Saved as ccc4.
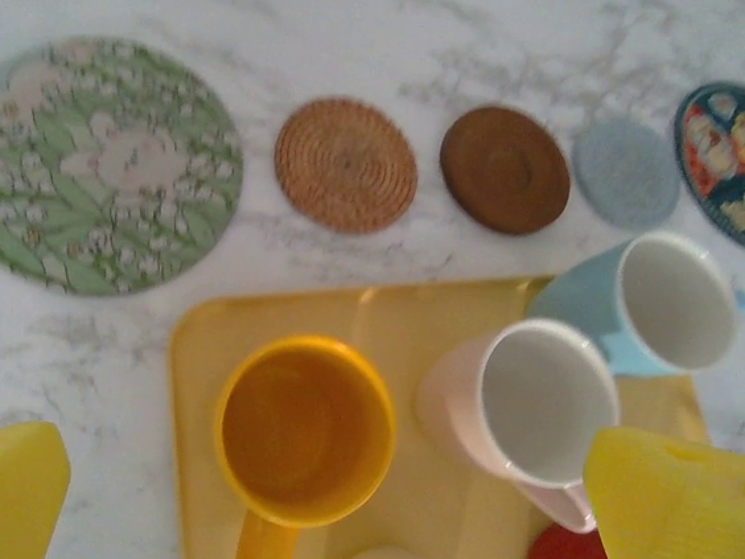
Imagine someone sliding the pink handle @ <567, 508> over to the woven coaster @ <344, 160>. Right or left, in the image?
Left
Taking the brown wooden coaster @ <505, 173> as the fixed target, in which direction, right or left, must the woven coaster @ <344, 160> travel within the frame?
Right
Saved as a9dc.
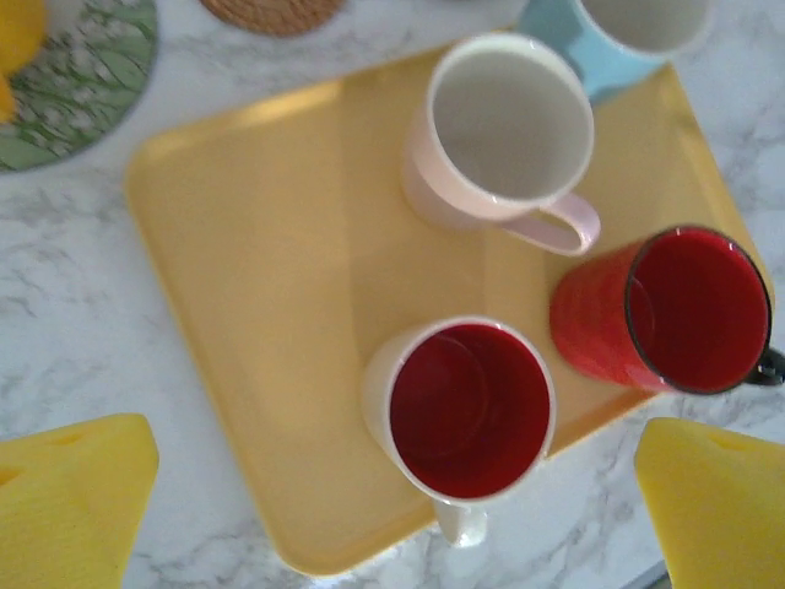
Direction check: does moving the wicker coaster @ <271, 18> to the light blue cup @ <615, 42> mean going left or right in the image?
Right
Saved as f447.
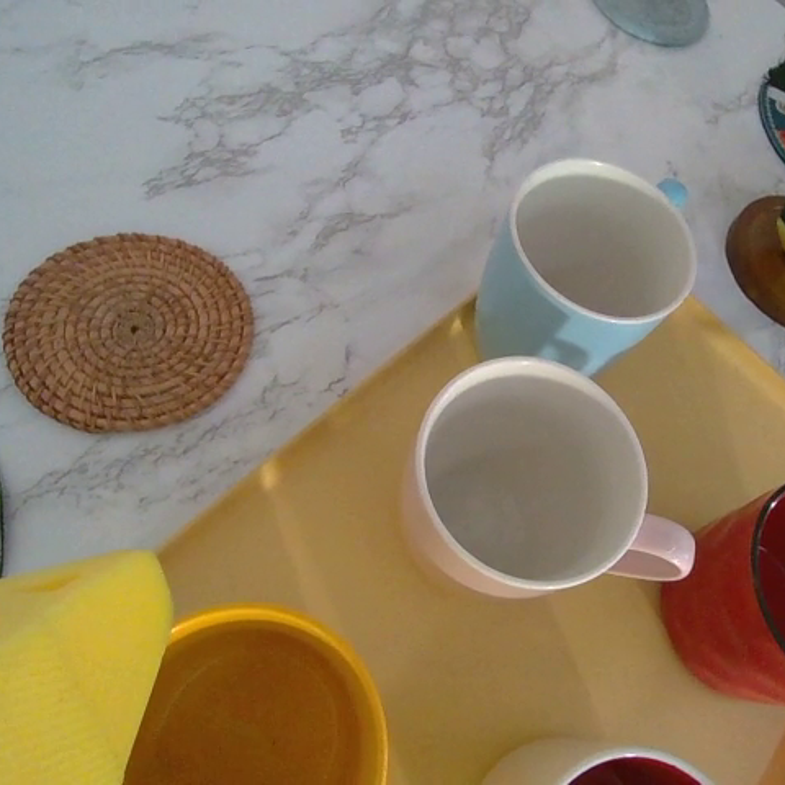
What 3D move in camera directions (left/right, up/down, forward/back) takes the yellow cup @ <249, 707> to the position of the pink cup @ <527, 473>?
Right by 11.0 centimeters, up by 8.4 centimeters and forward by 4.7 centimeters
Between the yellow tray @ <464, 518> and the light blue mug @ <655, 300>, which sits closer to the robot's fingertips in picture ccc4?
The yellow tray
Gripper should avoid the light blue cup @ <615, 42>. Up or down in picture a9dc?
Down
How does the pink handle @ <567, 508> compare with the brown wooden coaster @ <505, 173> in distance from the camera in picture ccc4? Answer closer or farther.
Closer
